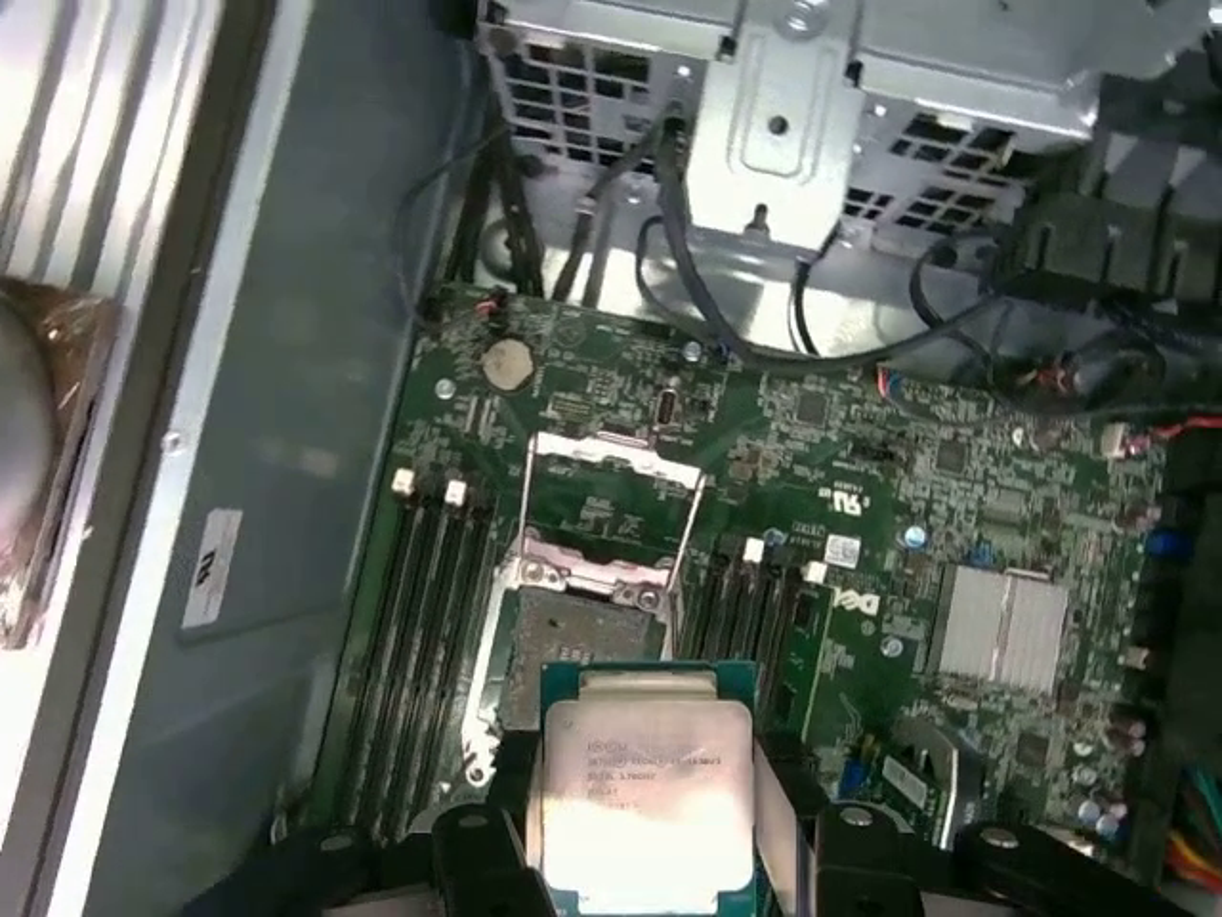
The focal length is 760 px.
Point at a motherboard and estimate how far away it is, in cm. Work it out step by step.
Location: (604, 491)
Edges: (363, 550), (1120, 699)
Size in pixels = √((1120 - 363)² + (699 - 550)²) = 772 px
Actual size ≈ 30.4 cm
Depth = focal length · actual size / size in pixels = 760 · 30.4 / 772 = 29.9 cm
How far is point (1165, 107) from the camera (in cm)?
22.4
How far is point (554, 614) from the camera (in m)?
0.295
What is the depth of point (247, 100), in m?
0.161
